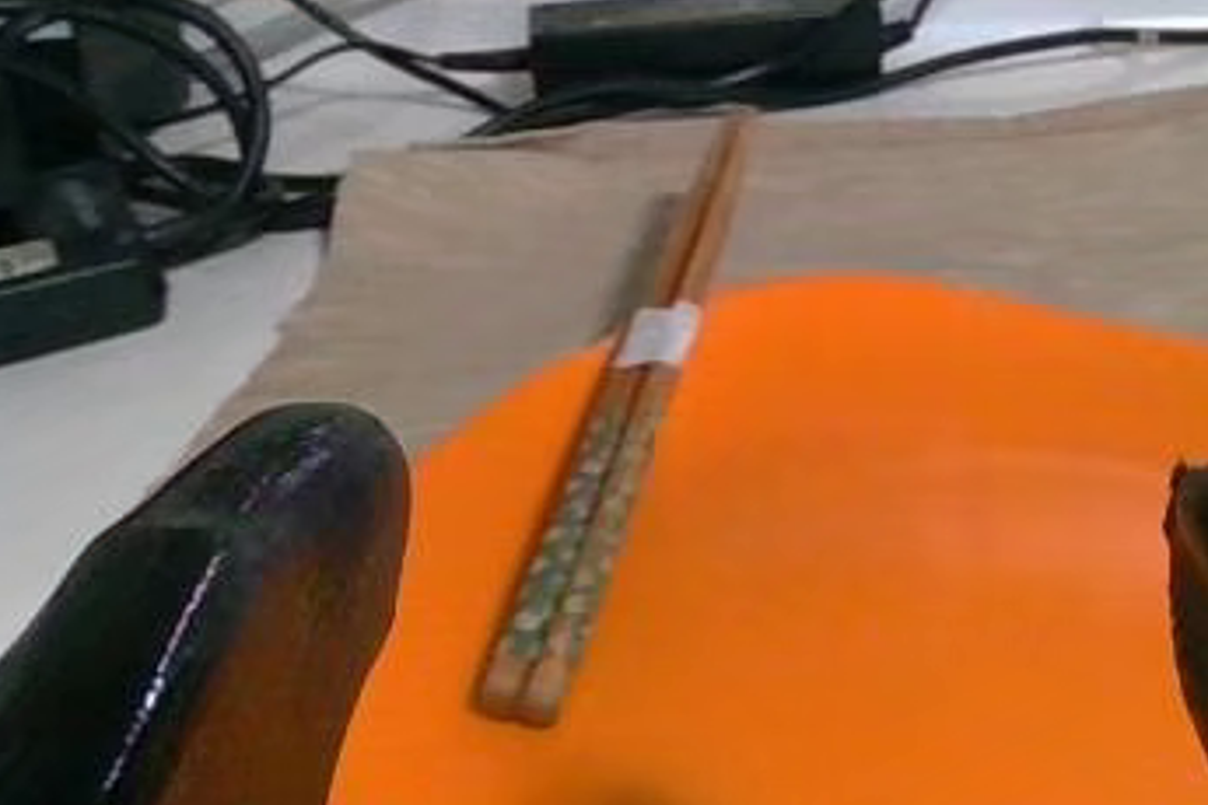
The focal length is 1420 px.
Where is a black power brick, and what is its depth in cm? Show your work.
Position in the image: (821, 26)
Opposite edges: (529, 44), (882, 30)
Apparent size = √((882 − 529)² + (44 − 30)²) = 353 px
Real size ≈ 13.5 cm
Distance = focal length × real size / apparent size = 1420 × 13.5 / 353 = 54.3 cm
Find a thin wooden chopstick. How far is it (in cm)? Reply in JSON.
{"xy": [596, 446], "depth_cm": 27.7}
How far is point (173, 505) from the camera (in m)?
0.080
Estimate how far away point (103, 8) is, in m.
0.503
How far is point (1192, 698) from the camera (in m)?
0.100
